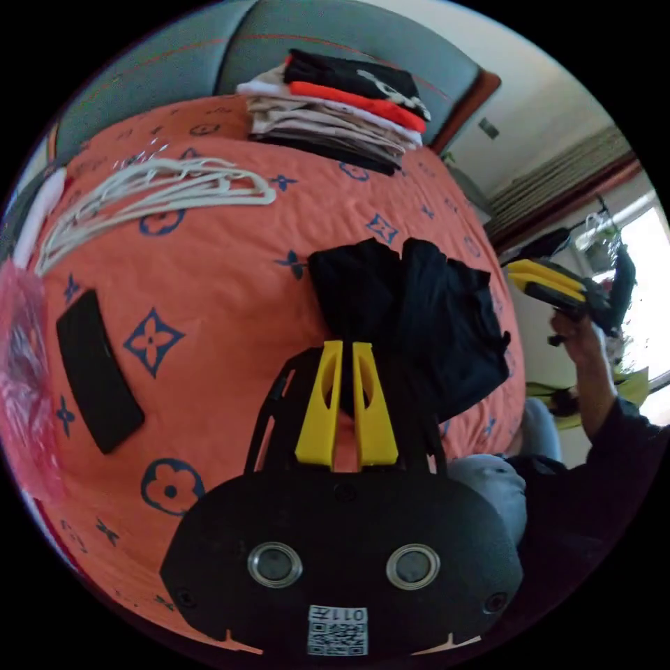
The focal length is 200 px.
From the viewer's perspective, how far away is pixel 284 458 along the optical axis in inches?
2.38

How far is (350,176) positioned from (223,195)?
26.8 cm

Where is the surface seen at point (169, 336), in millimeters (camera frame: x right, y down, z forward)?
(-174, -5, 159)

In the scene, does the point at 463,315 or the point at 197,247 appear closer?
the point at 197,247

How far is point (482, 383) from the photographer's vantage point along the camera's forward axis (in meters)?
0.307

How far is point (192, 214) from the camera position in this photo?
0.188 metres

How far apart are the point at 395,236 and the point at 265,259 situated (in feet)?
0.792

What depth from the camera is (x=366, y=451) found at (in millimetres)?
63

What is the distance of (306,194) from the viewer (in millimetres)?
268

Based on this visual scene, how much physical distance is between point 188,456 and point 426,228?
561 millimetres

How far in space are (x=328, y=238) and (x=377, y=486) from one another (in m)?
0.290

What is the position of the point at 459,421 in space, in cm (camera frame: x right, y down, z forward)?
(21.1, 13.9, 28.3)

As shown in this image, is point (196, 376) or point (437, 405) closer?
point (196, 376)

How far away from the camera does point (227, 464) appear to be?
0.154 m

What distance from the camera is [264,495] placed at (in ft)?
0.145

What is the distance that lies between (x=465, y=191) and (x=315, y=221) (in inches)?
42.41

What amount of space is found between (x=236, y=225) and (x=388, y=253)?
21.7 cm

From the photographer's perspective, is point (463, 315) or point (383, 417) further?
point (463, 315)

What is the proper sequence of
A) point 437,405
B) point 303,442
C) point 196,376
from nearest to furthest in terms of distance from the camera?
point 303,442 → point 196,376 → point 437,405

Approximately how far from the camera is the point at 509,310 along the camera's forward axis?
18.15 inches

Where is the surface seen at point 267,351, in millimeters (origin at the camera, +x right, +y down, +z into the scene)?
(-73, 11, 197)

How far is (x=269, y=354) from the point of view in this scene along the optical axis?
0.646 feet

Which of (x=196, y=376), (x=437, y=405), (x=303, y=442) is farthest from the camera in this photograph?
(x=437, y=405)
